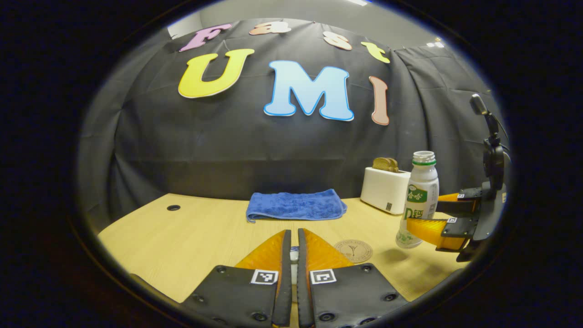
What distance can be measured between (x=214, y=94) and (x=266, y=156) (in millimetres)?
378

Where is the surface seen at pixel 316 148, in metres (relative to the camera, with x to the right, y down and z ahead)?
(0.103, -0.082, 0.580)

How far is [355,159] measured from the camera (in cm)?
61.2

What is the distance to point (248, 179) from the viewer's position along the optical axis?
1.849 feet

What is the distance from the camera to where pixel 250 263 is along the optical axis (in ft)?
0.243

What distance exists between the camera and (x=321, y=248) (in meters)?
0.095

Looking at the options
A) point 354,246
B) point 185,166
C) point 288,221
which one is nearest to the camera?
point 354,246

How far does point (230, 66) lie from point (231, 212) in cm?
70.7

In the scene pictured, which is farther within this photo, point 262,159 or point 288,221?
point 262,159

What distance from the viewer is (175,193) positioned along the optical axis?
1.718 ft

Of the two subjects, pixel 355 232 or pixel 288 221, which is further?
pixel 288 221

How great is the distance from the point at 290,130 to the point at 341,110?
25.4 centimetres

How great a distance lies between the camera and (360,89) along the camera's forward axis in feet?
1.885

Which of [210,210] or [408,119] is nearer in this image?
[210,210]

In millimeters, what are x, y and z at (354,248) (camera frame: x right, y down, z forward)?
(146, 220, 262)

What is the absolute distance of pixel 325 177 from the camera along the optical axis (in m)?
0.605

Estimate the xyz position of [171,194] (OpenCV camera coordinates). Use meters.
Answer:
(-0.588, 0.160, 0.511)

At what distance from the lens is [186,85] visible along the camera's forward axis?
41.7 cm

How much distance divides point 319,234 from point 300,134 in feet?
1.371

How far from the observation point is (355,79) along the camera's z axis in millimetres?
566

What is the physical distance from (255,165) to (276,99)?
1.050ft

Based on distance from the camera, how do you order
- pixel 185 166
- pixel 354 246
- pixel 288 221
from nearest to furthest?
pixel 354 246 → pixel 288 221 → pixel 185 166

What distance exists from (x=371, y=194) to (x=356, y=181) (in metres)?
0.117
